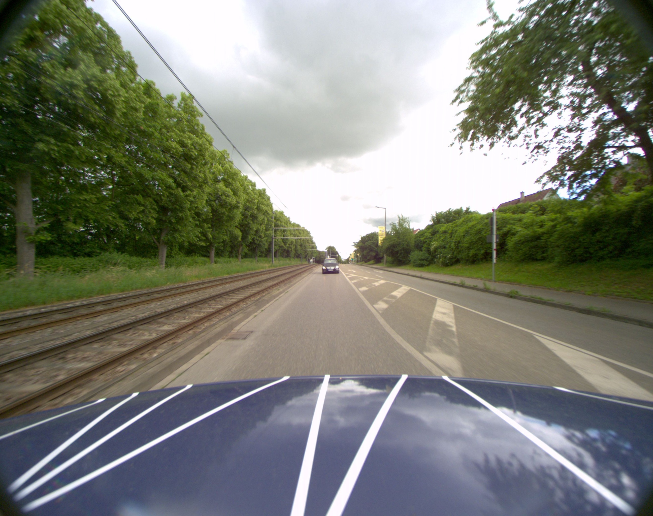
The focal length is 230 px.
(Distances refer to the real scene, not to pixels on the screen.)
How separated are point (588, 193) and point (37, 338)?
19659 millimetres

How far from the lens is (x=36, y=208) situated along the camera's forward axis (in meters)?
11.0

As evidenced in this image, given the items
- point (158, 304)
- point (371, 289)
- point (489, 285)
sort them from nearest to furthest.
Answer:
1. point (158, 304)
2. point (371, 289)
3. point (489, 285)

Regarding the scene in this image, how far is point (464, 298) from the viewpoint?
9.60 metres

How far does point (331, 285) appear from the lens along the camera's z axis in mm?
14233

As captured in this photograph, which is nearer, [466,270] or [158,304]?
[158,304]

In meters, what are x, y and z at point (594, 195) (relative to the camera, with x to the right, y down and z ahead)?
(11.77, -2.86, 10.11)

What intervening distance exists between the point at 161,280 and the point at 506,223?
2388 centimetres

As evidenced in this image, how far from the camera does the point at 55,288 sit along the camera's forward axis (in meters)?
8.54

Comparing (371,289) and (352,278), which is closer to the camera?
(371,289)

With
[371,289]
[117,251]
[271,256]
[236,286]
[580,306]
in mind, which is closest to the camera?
[580,306]

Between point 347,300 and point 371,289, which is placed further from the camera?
point 371,289

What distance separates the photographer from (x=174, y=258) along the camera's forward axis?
21.0 meters

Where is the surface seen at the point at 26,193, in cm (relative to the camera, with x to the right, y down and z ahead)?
(-1343, -297, 1023)

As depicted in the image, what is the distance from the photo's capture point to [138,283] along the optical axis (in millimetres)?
11987

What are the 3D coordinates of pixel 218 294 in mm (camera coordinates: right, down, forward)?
(-5527, 1730, 11542)

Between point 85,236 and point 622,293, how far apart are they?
82.1 feet

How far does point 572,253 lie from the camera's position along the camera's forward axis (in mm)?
12138

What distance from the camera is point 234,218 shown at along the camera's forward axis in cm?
2668

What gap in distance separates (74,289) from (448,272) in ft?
76.5

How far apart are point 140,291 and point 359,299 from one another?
36.1 ft

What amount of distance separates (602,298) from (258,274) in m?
25.3

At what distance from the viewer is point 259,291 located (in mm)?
13348
